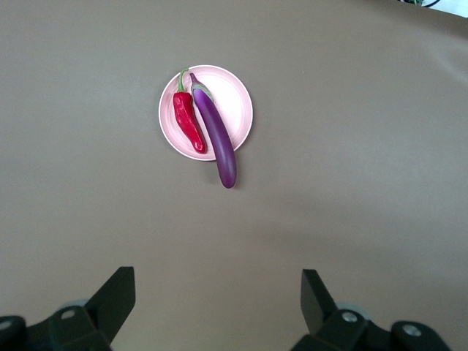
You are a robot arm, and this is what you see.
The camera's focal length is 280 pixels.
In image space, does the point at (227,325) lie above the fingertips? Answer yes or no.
no
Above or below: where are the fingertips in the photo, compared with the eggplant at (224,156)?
below
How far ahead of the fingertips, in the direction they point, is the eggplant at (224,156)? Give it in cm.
41 cm
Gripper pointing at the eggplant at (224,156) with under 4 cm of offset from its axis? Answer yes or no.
no
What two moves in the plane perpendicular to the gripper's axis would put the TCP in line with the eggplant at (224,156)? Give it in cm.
1 cm left, 7 cm up
